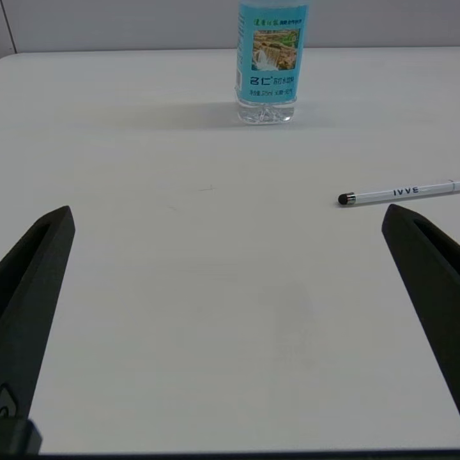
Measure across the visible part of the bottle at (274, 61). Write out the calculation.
True span ≈ 5.6 cm
Endpoints: (237, 60), (300, 63)
Span in pixels = √((300 - 237)² + (63 - 60)²) = 63 px
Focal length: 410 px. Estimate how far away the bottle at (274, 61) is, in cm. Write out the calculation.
Depth = focal length × true span / span in pixels = 410 × 5.6 / 63 = 36.4 cm
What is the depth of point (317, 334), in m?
0.219
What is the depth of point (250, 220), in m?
0.293
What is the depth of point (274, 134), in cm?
38.8
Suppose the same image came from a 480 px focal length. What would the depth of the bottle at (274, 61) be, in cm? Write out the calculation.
Depth = focal length × true span / span in pixels = 480 × 5.6 / 63 = 42.7 cm
